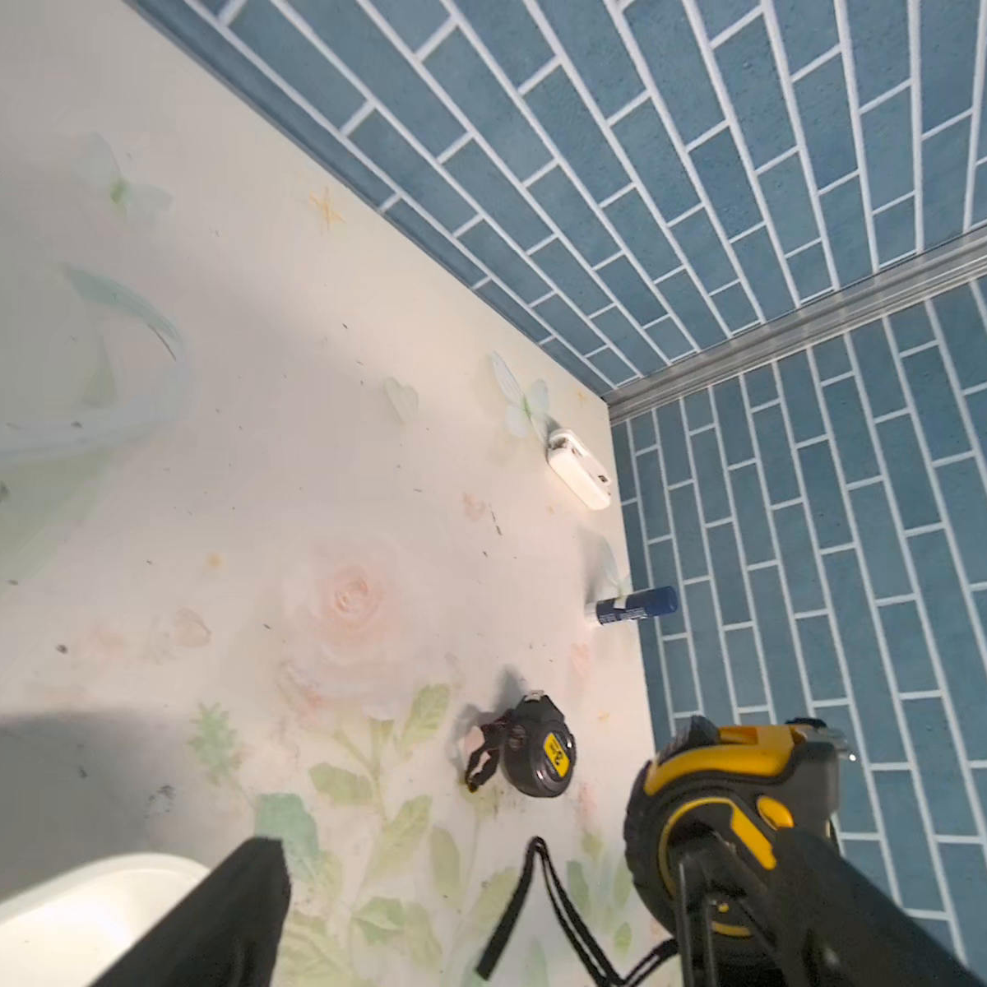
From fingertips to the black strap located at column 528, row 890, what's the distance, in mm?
395 mm

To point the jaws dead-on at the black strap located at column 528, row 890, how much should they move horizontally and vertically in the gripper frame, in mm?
2 mm to the right / 339 mm down

